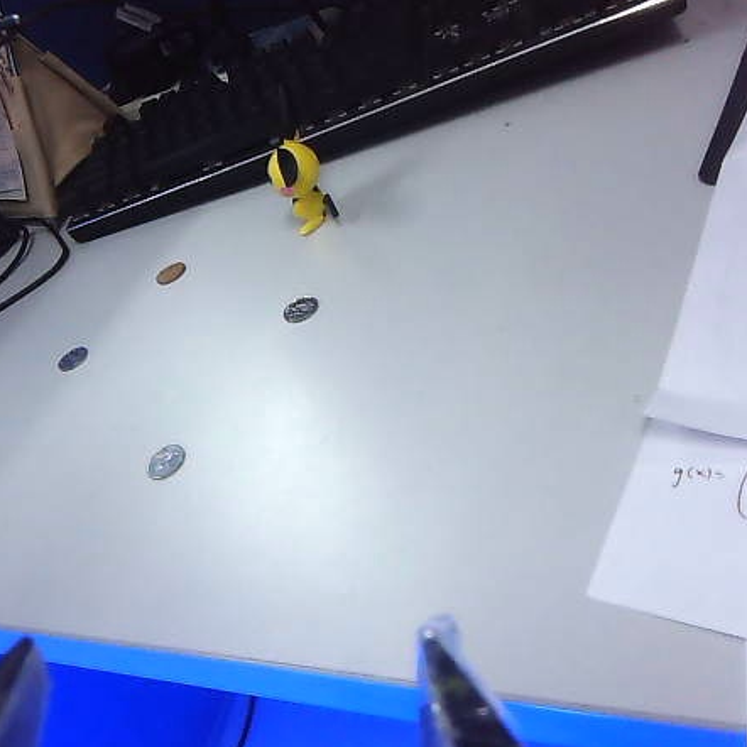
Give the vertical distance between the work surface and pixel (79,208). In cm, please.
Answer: 2.4 cm.
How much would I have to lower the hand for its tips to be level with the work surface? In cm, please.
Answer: 12.9 cm.
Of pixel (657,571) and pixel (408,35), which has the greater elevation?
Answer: Pixel (408,35).
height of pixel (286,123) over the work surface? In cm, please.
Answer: 3.3 cm.
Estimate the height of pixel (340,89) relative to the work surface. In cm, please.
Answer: 3.9 cm.
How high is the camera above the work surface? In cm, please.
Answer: 20.6 cm.
